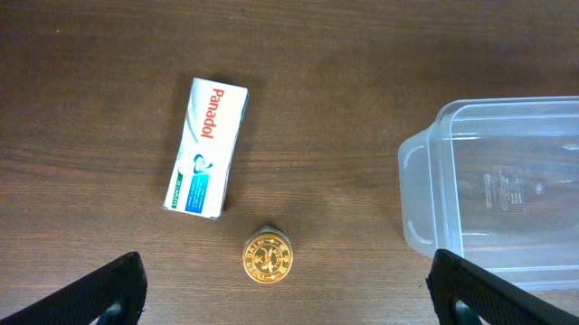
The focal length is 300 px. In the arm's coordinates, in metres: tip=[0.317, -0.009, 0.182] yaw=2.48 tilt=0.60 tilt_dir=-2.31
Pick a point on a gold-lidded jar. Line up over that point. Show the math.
Gold-lidded jar: pixel (268, 253)
Where the gripper would land: (278, 226)
Offset right in the picture ≈ -0.008 m
Offset up in the picture ≈ -0.018 m
Picture right, in the arm's axes = (cos(yaw), sin(yaw)) = (cos(2.48), sin(2.48)) = (-0.789, 0.614)
Picture up, in the arm's axes = (-sin(yaw), cos(yaw)) = (-0.614, -0.789)
Move = offset right × picture right + offset up × picture up = -0.008 × (-0.789, 0.614) + (-0.018) × (-0.614, -0.789) = (0.017, 0.009) m
New position = tip + move = (0.317, -0.009) + (0.017, 0.009) = (0.334, 0.000) m
Length of the move = √(0.017² + 0.009²) = 0.019 m
Lined up already (within 0.02 m)? 0.019 < 0.02, so yes
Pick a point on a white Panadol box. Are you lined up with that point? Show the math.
White Panadol box: pixel (218, 99)
Where the gripper would land: (278, 226)
Offset right in the picture ≈ -0.056 m
Offset up in the picture ≈ 0.115 m
Picture right, in the arm's axes = (cos(yaw), sin(yaw)) = (cos(2.48), sin(2.48)) = (-0.789, 0.614)
Picture up, in the arm's axes = (-sin(yaw), cos(yaw)) = (-0.614, -0.789)
Move = offset right × picture right + offset up × picture up = -0.056 × (-0.789, 0.614) + 0.115 × (-0.614, -0.789) = (-0.026, -0.125) m
New position = tip + move = (0.317, -0.009) + (-0.026, -0.125) = (0.291, -0.134) m
Length of the move = √((-0.026)² + (-0.125)²) = 0.128 m
Lined up (within 0.02 m)? 0.128 ≥ 0.02, so no
